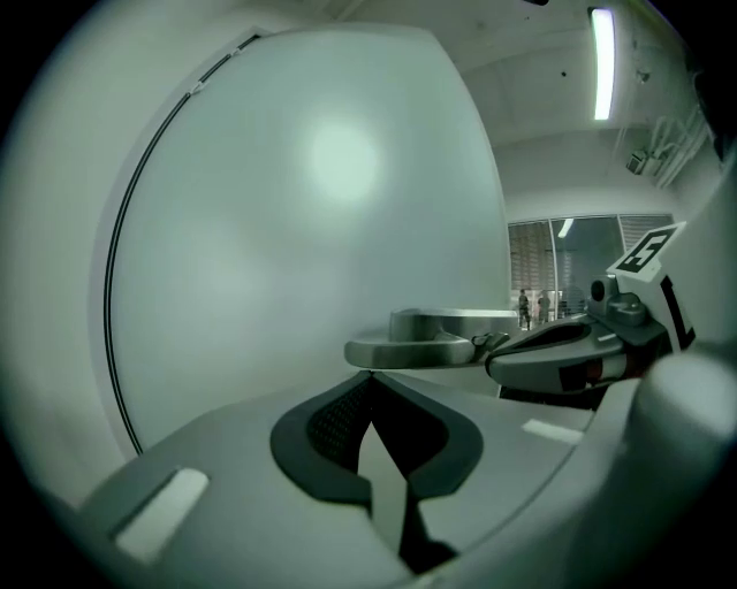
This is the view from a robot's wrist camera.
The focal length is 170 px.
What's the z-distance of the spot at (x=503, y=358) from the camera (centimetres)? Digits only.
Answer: 10.5
